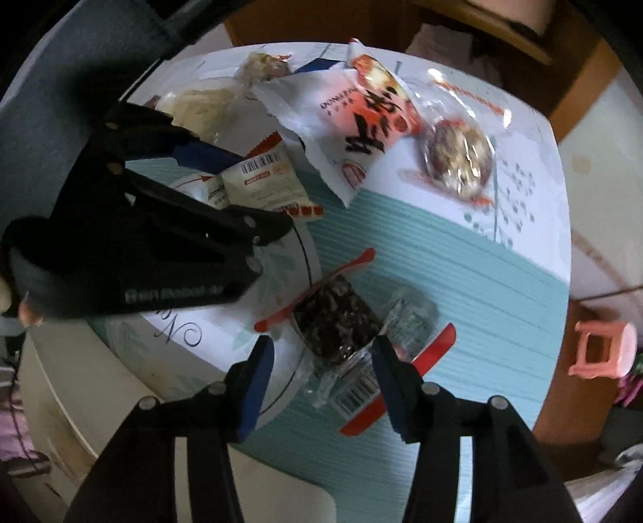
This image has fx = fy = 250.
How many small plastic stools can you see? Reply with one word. One
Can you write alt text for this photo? Black robotic grippers reach over a round white and teal table scattered with small wrapped snacks.
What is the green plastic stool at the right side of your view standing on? The stool is pink, on a brown surface.
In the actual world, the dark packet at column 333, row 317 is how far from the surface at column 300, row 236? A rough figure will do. roughly 56 mm
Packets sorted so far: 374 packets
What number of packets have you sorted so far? I have sorted 374 packets so far.
